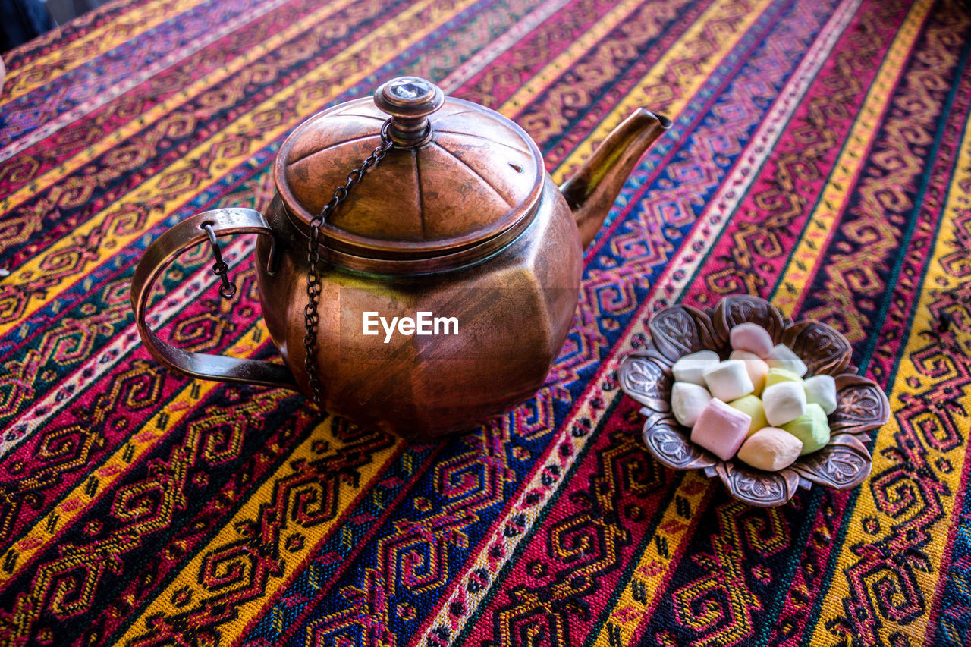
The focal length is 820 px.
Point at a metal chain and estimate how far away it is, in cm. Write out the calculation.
Position in the image: (315, 258)
Edge pixels: (314, 401), (388, 120)
Apparent size = sqrt((388 - 314)^2 + (401 - 120)^2) = 291 px
Real size: about 9.7 cm
Depth = focal length * real size / apparent size = 820 * 9.7 / 291 = 27.3 cm
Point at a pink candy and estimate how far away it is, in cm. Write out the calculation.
Position in the image: (721, 428)
Edge pixels: (693, 442), (748, 414)
Apparent size = sqrt((748 - 693)^2 + (442 - 414)^2) = 62 px
Real size: about 2.4 cm
Depth = focal length * real size / apparent size = 820 * 2.4 / 62 = 31.7 cm
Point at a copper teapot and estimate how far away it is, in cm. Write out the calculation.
Position in the image: (408, 259)
Edge pixels: (144, 341), (668, 127)
Apparent size = sqrt((668 - 144)^2 + (341 - 127)^2) = 566 px
Real size: about 19.4 cm
Depth = focal length * real size / apparent size = 820 * 19.4 / 566 = 28.1 cm
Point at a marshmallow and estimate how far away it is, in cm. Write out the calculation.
Position in the image: (770, 449)
Edge pixels: (738, 453), (801, 446)
Apparent size = sqrt((801 - 738)^2 + (453 - 446)^2) = 63 px
Real size: about 2.4 cm
Depth = focal length * real size / apparent size = 820 * 2.4 / 63 = 31.2 cm
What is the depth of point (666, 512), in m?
0.335
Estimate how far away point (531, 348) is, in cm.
29.4
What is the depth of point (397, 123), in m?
0.269
